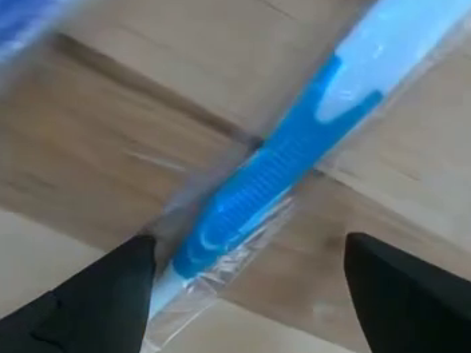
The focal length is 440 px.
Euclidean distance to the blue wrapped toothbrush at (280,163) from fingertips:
0.027 m.
